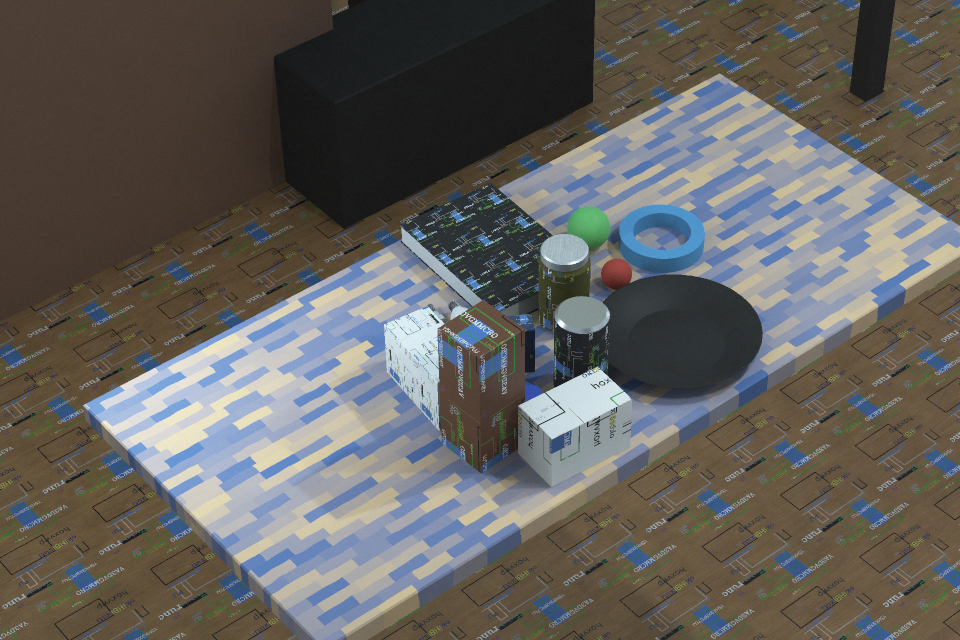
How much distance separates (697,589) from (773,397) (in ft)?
1.624

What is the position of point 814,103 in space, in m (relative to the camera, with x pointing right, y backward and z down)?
(0.723, -4.628, -0.468)

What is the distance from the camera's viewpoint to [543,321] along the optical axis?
8.838 ft

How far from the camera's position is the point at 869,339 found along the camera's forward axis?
13.333 ft

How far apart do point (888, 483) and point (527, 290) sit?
129.6cm

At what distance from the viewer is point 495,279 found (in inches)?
107.65

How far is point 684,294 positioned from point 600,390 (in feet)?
0.923

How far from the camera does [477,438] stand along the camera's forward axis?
8.153 ft

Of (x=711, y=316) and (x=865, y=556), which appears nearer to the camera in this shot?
(x=711, y=316)

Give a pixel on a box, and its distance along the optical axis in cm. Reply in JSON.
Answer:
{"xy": [481, 384], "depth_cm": 242.4}

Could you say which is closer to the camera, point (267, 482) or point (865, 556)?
point (267, 482)

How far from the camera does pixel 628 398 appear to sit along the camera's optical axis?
2.495 metres

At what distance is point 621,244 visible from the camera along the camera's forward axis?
2.804 meters

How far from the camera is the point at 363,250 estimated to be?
168.67 inches

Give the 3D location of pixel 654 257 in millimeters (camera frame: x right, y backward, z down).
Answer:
(226, -2770, -81)

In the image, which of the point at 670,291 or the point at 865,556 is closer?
the point at 670,291

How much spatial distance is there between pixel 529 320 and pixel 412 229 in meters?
0.276

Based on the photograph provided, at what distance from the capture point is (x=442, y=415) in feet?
8.275
